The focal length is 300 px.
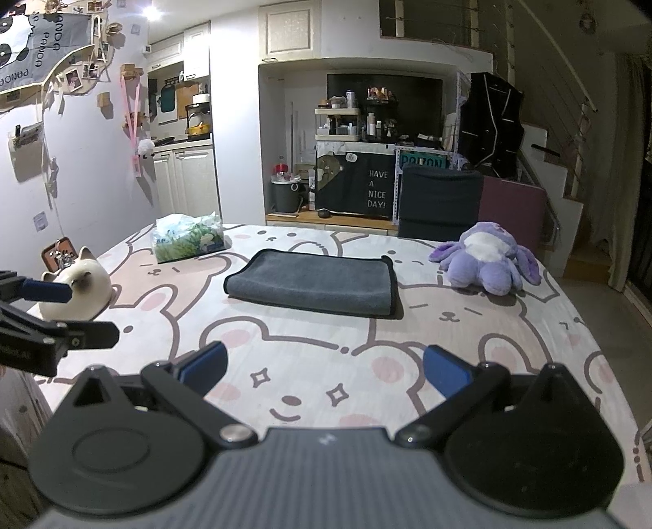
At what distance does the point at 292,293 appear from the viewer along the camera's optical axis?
1.656 ft

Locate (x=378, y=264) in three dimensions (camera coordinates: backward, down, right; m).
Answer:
(-0.619, -0.025, 0.108)

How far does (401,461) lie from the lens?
48 millimetres

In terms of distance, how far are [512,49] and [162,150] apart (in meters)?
3.000

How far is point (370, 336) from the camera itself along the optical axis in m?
0.445

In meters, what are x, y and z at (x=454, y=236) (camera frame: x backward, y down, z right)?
(-1.334, -0.189, 0.602)

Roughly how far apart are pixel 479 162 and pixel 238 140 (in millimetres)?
1803

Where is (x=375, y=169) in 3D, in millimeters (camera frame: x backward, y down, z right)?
(-2131, -794, 367)

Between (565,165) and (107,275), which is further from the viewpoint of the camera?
(565,165)

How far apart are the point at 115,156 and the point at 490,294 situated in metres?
1.374

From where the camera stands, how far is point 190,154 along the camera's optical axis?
2305 millimetres

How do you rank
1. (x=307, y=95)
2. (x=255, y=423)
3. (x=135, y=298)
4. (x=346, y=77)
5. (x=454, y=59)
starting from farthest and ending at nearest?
1. (x=307, y=95)
2. (x=346, y=77)
3. (x=454, y=59)
4. (x=135, y=298)
5. (x=255, y=423)

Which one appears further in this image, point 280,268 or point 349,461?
point 280,268

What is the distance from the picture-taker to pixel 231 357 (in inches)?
15.91

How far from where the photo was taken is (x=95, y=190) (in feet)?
2.949

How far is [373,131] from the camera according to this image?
202.3 centimetres

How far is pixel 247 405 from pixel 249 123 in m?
2.233

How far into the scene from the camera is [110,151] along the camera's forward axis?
0.928 meters

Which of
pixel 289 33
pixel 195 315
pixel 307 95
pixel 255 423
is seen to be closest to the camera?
pixel 255 423

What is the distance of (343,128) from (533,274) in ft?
6.286

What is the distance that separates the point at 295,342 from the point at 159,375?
14.29 inches

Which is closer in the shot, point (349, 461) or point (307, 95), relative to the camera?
point (349, 461)

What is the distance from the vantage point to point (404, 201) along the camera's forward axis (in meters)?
1.287
